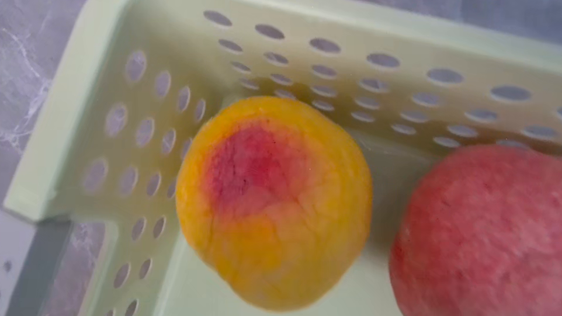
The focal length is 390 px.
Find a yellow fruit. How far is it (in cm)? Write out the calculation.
Pixel: (275, 174)
Edges: (204, 125), (347, 269)
Apparent span = sqrt((347 - 204)**2 + (269 - 125)**2) = 203 px
Physical span ~ 6.0 cm
Distance = focal length * physical span / apparent span = 390 * 6.0 / 203 = 11.5 cm
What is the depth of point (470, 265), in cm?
10.2
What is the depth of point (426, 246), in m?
0.112
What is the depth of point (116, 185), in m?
0.118
